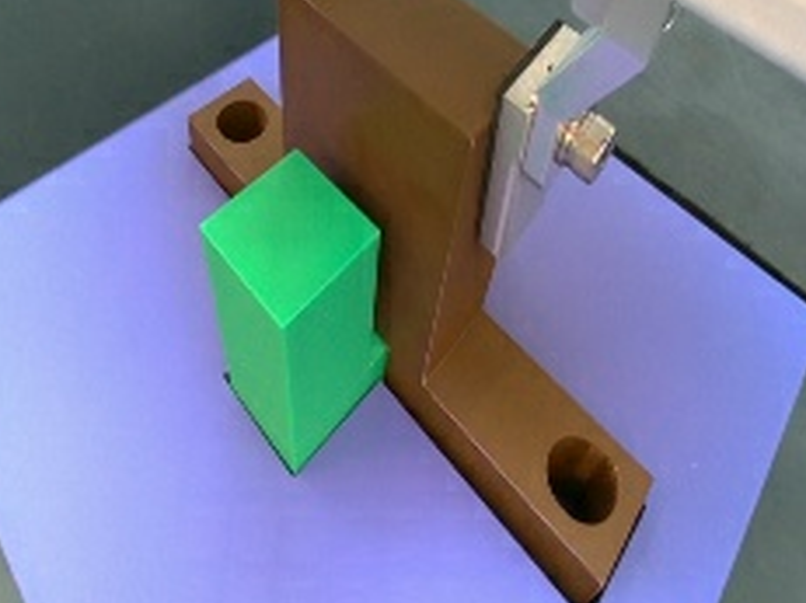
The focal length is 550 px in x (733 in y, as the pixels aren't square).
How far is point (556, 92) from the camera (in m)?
0.105
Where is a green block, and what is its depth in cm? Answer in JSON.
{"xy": [294, 263], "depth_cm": 12.3}
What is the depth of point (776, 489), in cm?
21.9
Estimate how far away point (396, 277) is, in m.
0.144
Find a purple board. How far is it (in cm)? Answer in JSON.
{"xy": [151, 535], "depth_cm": 14.1}
